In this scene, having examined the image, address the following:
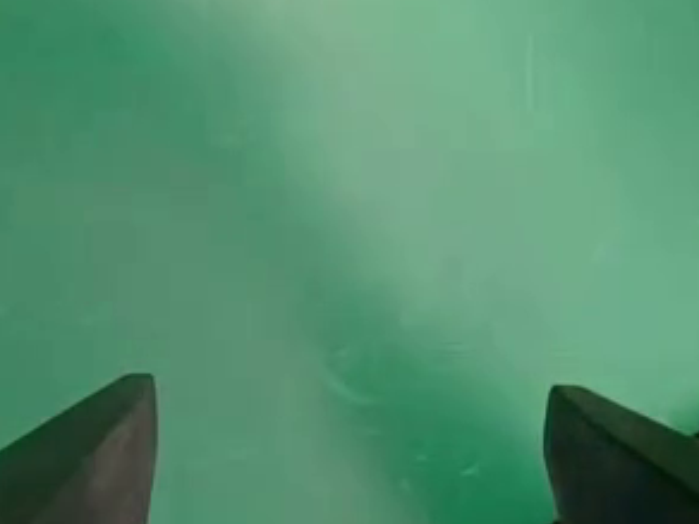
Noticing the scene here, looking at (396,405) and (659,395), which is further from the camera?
(659,395)

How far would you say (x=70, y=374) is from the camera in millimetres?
231

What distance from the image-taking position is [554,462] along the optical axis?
108 millimetres

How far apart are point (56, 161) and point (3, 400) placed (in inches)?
3.03

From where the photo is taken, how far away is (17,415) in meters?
0.230

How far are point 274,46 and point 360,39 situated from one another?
0.081 feet

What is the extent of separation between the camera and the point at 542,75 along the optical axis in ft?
0.794

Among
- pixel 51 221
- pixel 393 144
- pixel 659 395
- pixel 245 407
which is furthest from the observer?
pixel 659 395

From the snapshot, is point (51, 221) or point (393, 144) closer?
point (51, 221)

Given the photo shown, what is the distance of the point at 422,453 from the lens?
0.288 meters

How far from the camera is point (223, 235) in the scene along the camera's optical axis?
0.229 m

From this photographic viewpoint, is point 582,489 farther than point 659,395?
No

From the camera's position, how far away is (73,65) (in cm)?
19.7

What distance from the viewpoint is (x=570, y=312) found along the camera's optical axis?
28.3 centimetres

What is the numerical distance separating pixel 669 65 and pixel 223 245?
152 mm

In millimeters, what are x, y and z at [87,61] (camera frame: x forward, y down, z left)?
(197, -52, 68)

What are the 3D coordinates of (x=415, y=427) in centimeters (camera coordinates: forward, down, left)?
(28.2, 6.0, -2.3)

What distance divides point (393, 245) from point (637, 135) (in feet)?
0.291

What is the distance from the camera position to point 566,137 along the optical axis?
0.253 metres

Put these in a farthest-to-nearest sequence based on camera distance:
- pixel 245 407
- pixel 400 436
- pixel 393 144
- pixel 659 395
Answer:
1. pixel 659 395
2. pixel 400 436
3. pixel 245 407
4. pixel 393 144

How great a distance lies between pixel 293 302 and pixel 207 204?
0.044 m

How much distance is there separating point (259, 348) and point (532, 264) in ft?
0.317

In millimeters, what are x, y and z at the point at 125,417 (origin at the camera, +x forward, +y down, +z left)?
(87, 18, 26)
